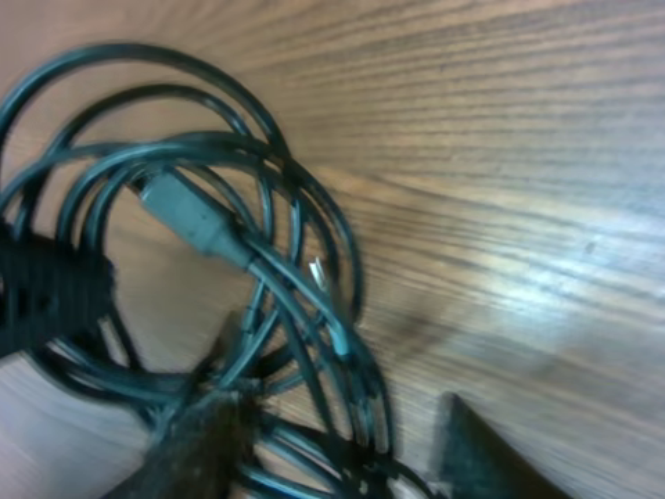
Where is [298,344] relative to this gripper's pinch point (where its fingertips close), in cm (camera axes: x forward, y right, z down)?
(3.4, -1.3, -0.7)

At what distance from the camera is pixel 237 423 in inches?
3.96

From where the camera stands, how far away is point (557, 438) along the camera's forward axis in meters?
0.196

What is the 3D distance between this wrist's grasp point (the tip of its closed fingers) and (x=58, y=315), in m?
0.087

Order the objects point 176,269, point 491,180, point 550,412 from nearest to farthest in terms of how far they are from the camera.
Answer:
point 550,412
point 491,180
point 176,269

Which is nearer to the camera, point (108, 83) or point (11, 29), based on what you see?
point (108, 83)

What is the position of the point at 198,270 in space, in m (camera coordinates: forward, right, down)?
(0.322, -0.094, 0.015)

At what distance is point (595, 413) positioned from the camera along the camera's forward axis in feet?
0.624

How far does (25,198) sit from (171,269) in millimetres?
219

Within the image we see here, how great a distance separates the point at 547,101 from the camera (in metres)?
0.215

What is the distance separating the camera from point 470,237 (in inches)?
8.93

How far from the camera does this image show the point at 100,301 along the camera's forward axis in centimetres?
13.4

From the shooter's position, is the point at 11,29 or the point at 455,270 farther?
the point at 11,29

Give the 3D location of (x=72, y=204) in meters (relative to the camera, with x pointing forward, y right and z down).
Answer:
(0.125, -0.071, -0.012)

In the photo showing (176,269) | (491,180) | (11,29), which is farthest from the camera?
(11,29)

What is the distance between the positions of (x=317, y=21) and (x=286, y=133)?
0.251 feet

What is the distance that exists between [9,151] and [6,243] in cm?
46.7

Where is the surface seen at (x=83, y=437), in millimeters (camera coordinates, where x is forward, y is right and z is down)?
(366, -199, 151)

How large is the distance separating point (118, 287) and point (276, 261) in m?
0.288

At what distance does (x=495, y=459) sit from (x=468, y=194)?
0.573 feet

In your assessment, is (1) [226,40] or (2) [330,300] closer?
(2) [330,300]

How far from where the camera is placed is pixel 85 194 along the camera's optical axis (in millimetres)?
125

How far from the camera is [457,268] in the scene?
22.8 cm

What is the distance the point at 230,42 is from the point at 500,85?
0.206 meters

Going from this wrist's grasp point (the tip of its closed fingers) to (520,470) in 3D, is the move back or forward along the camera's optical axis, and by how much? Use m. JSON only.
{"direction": "back", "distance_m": 0.033}

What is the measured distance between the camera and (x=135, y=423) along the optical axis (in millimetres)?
338

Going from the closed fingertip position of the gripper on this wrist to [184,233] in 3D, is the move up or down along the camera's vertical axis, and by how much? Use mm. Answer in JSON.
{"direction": "up", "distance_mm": 39}
